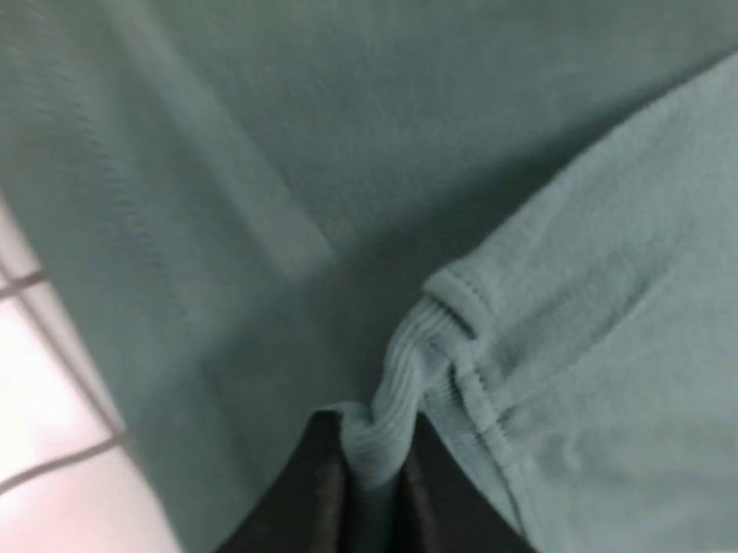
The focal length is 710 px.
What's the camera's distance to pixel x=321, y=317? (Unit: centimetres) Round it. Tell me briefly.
14 centimeters.
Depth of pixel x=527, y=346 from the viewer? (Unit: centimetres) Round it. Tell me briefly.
Close to 14 centimeters.
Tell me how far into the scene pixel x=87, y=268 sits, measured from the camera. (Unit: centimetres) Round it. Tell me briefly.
About 14 centimeters from the camera.
